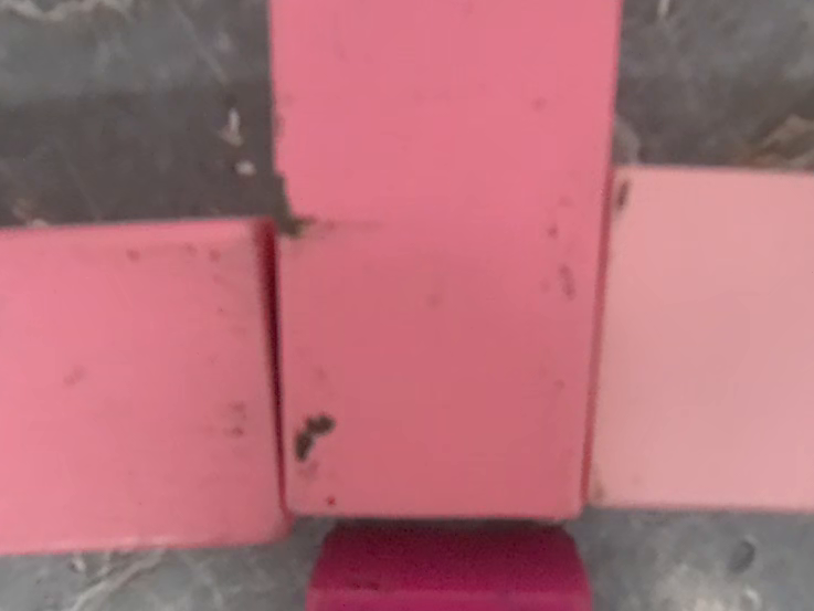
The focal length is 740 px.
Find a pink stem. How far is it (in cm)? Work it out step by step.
Location: (443, 92)
Opposite edges: (273, 130), (612, 130)
Size in pixels = 612 - 273 = 339 px
Physical size ≈ 2.8 cm
Distance = focal length * physical size / size in pixels = 740 * 2.8 / 339 = 6.1 cm
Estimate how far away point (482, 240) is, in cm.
6.4
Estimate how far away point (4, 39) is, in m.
0.07
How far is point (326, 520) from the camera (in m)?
0.09
